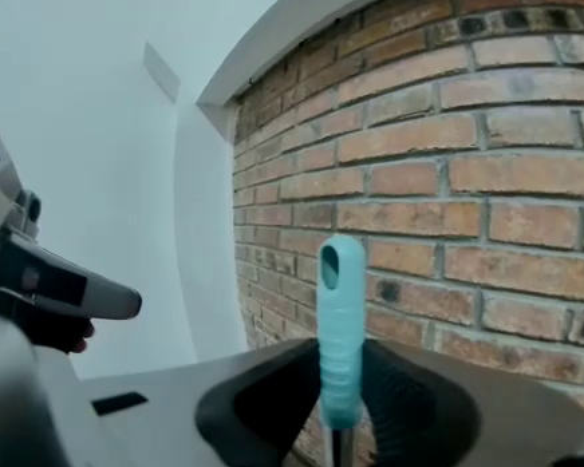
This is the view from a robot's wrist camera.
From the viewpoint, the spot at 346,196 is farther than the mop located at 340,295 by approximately 24 centimeters.
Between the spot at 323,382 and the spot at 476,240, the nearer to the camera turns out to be the spot at 323,382.
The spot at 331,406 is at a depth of 9 centimeters.
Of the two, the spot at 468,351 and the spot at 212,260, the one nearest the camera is the spot at 468,351.
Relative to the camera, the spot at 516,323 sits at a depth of 13 centimeters.
